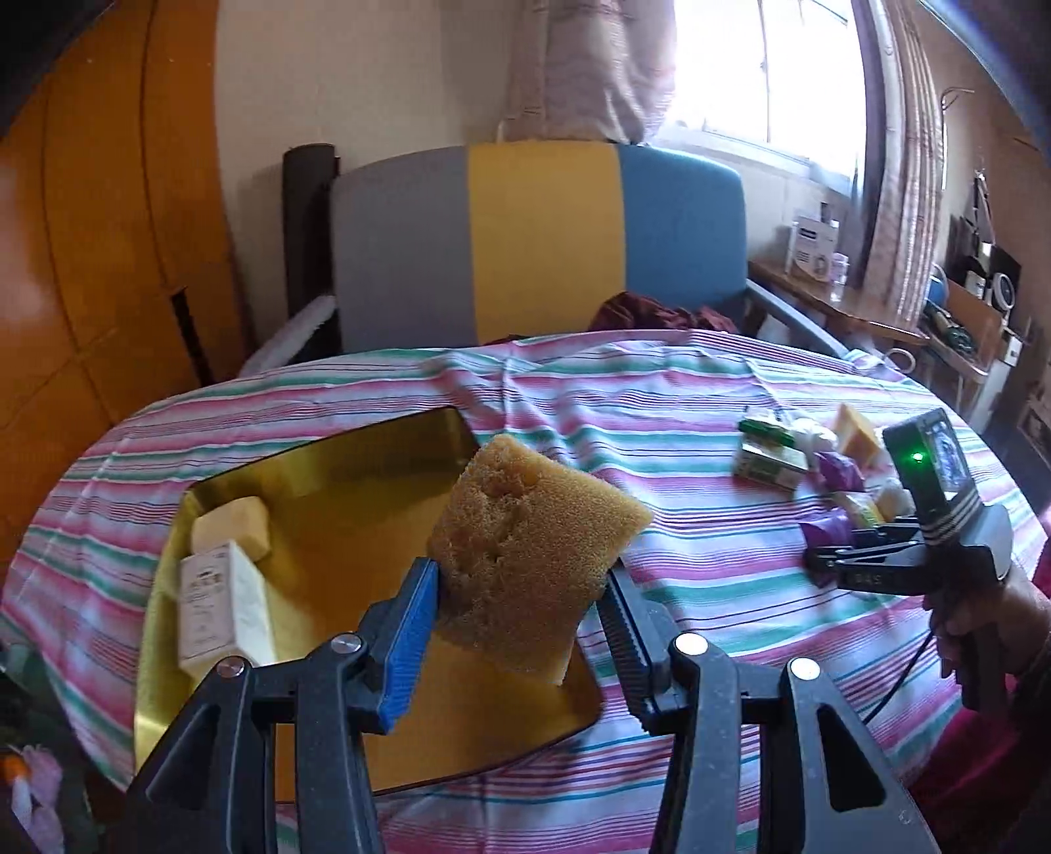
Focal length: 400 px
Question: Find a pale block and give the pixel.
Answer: (234, 529)

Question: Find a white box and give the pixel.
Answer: (221, 608)

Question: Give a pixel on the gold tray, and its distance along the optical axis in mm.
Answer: (368, 500), 332mm

